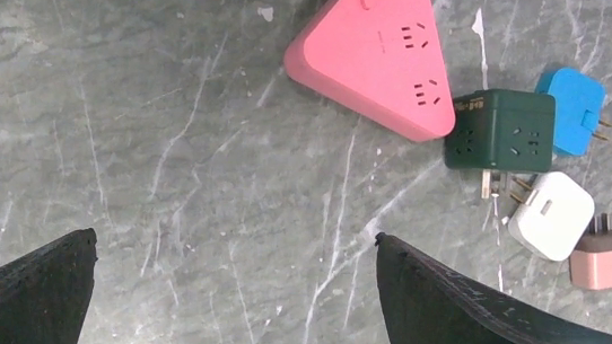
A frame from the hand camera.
Which side of the white plug at pixel (552, 215) would you tap to send it toward the middle of the picture, left or right?
Options: left | right

right

Hooking the blue plug at pixel (576, 90) and towing it rightward across the picture would take it which way, away from the centre or toward the centre?
Options: away from the centre | toward the centre

away from the centre

If fog creeps into the image from the top edge, which of the pink triangular socket block at pixel (363, 54) or the white plug at pixel (552, 215) is swallowed first?
Options: the pink triangular socket block | the white plug

the pink triangular socket block

Which direction, right or left, in the camera's frame, would you tell someone to slide the gripper so it sits level with the pink triangular socket block at pixel (363, 54) side to side?
Options: right | left

right

Reading across the image the way English is read, which one comes later, the blue plug at pixel (576, 90) or the pink triangular socket block at pixel (363, 54)?
Options: the pink triangular socket block | the blue plug

the blue plug

The small pink plug at pixel (599, 259) would linger in the frame longest under a pan in which direction, right or left?
Options: right | left

right

